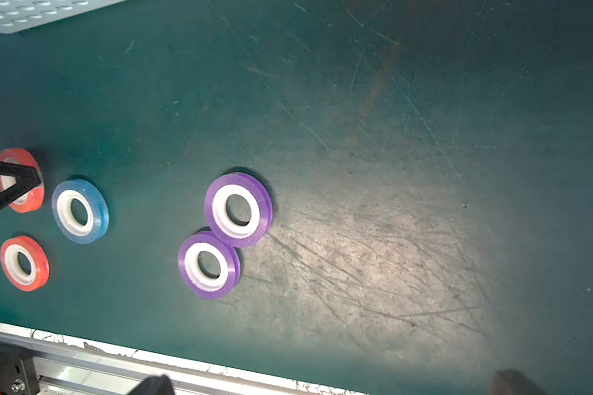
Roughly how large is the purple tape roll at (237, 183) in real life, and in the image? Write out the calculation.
Physical size ≈ 5.4 cm
Edge pixels: (238, 172), (238, 247)
Size in the image = 247 − 172 = 75 px
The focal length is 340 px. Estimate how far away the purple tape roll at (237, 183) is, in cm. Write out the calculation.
Distance = focal length × physical size / size in the image = 340 × 5.4 / 75 = 24.5 cm
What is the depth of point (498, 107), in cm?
20.6
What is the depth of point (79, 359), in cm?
35.3
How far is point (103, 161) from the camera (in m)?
0.29
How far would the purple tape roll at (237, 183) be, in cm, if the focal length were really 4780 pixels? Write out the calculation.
Distance = focal length × physical size / size in the image = 4780 × 5.4 / 75 = 344.2 cm
